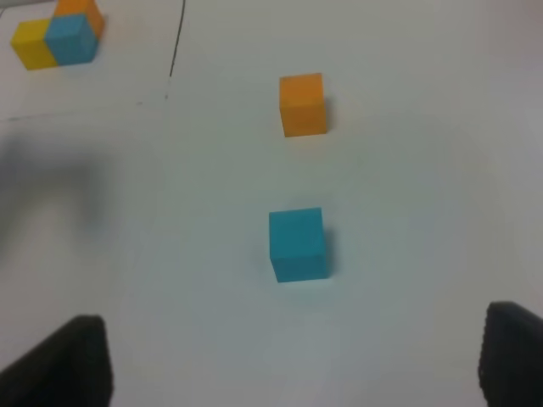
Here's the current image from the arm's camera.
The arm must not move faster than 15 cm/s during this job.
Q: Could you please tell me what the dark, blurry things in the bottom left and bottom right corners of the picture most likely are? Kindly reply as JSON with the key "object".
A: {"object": "gripper fingers"}
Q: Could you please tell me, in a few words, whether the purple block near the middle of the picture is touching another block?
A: No, and it's teal blue, not purple.
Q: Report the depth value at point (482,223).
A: Close to 409 mm.
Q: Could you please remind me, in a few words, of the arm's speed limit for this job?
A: 15 cm/s
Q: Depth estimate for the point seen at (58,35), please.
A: Depth: 577 mm.
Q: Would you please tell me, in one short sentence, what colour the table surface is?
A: The table surface is a pale greyish white.
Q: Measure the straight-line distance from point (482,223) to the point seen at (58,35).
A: 479 mm
